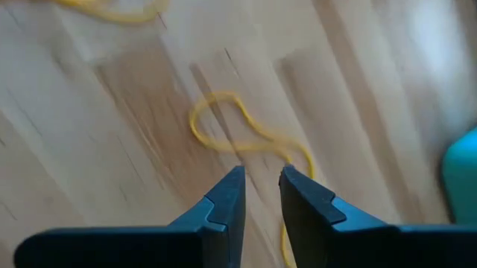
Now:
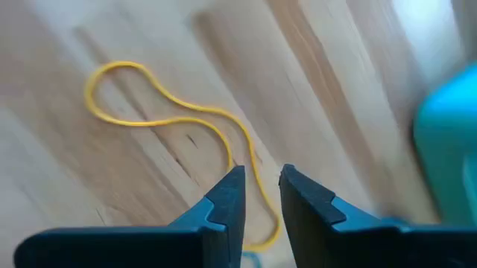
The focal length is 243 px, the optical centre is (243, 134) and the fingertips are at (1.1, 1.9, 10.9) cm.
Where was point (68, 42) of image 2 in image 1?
[183, 75]
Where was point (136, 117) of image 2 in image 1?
[224, 142]
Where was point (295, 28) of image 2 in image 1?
[355, 80]
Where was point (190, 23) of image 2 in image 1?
[277, 69]
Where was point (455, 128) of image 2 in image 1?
out of view
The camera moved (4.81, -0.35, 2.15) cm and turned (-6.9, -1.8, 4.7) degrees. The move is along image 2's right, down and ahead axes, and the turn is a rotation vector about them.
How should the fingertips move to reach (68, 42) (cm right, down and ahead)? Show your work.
Same point in image 1: (183, 75)
Lens distortion: small
Without the rotation = (183, 75) rotated by (6.9, 1.8, -4.7) degrees = (183, 49)
Disparity in x = 183 - 68 = 115 px
Pixels from centre = 183 - 243 = -60 px
Depth = (focal length * move right - pixels from centre * move ahead) / disparity = (243 * 4.81 - (-60) * 2.15) / 115 = (1168.83 - (-129)) / 115 = 1297.83 / 115 = 11.3 cm
Right of the camera ~ -8.3 cm
Down from the camera ~ -4.4 cm
From the fingertips = (right, down, depth) - fingertips = (-8.3, -4.4, 11.3) - (1.1, 1.9, 10.9) = (-9.4, -6.3, 0.4) cm
If I closed now, would that point be between the fingertips? no
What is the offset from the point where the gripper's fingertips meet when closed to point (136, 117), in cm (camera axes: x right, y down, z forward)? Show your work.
Same point in image 1: (224, 142)
Lens distortion: small
Without the rotation = (224, 142) rotated by (6.9, 1.8, -4.7) degrees = (231, 114)
Disparity in x = 231 - 136 = 95 px
Pixels from centre = 231 - 243 = -12 px
Depth = (focal length * move right - pixels from centre * move ahead) / disparity = (243 * 4.81 - (-12) * 2.15) / 95 = (1168.83 - (-25.8)) / 95 = 1194.63 / 95 = 12.6 cm
Right of the camera = (x - centre x) * depth / focal length = (136 - 243) * 12.6 / 243 = -5.5 cm
Down from the camera = (y - centre y) * depth / focal length = (117 - 134) * 12.6 / 243 = -0.9 cm
From the fingertips = (right, down, depth) - fingertips = (-5.5, -0.9, 12.6) - (1.1, 1.9, 10.9) = (-6.6, -2.8, 1.7) cm
If I closed now, would that point be between the fingertips? no
